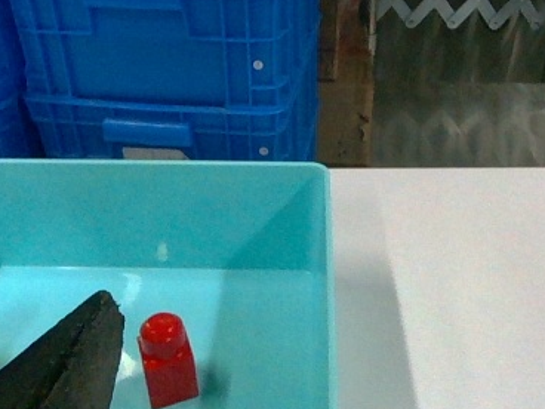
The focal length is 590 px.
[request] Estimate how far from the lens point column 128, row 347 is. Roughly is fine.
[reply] approximately 44 centimetres
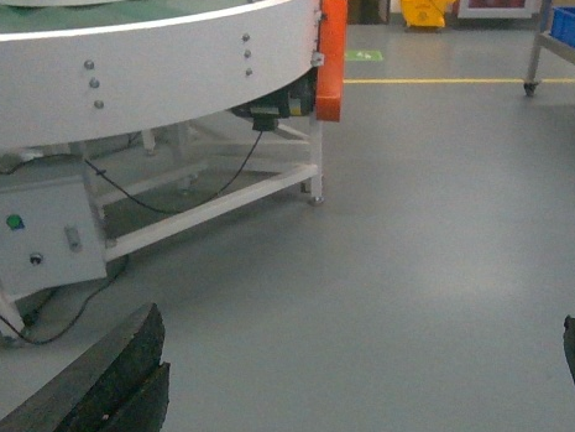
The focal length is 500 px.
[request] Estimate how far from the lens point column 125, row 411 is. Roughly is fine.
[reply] approximately 9 centimetres
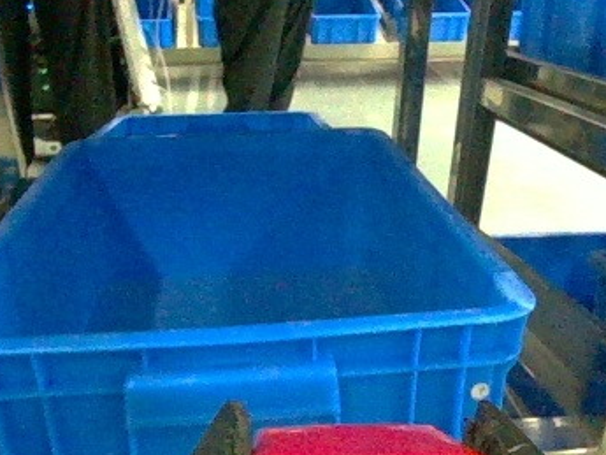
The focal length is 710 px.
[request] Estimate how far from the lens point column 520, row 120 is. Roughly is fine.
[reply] approximately 102 centimetres
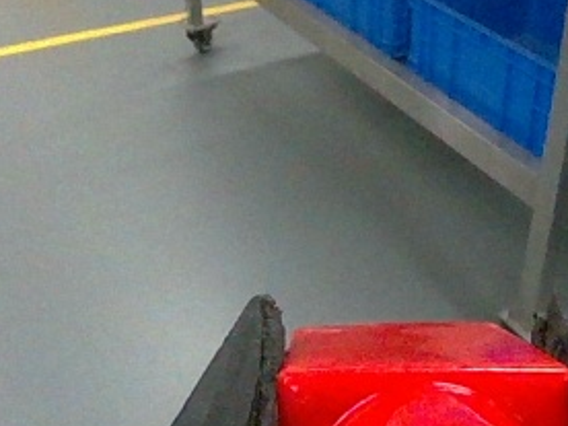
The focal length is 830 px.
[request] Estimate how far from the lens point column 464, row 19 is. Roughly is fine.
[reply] approximately 135 centimetres
